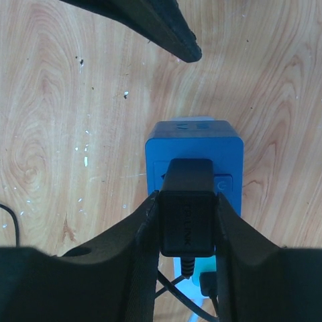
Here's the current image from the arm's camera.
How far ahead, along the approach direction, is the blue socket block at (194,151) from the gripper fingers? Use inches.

It's 1.1 inches.

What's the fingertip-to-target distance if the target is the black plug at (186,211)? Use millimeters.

I'd put it at 28 millimeters.

